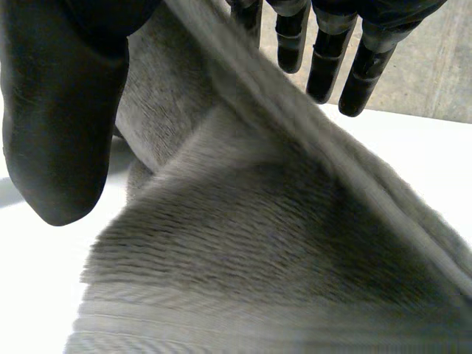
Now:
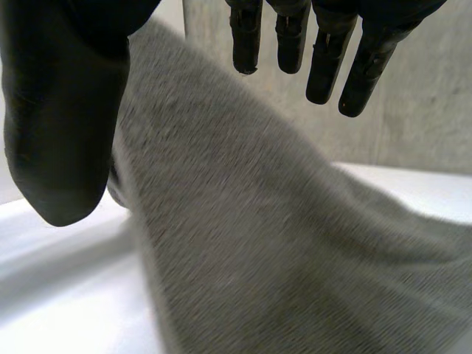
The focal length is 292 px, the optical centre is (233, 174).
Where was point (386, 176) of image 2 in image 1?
[444, 131]
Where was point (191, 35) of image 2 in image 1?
out of view
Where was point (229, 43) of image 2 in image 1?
out of view
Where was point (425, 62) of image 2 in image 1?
out of view
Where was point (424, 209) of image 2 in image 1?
out of view
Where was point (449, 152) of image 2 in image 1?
out of view
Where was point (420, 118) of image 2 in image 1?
out of view
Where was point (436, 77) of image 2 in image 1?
out of view
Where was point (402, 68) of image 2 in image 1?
out of view
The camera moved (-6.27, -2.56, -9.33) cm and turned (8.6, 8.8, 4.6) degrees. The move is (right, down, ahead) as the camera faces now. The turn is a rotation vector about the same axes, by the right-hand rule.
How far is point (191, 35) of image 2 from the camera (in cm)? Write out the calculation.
Same point in image 1: out of view, so can't triangulate
Depth ≈ 89.9 cm
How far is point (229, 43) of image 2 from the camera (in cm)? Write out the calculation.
Same point in image 1: out of view, so can't triangulate
Depth ≈ 82.9 cm
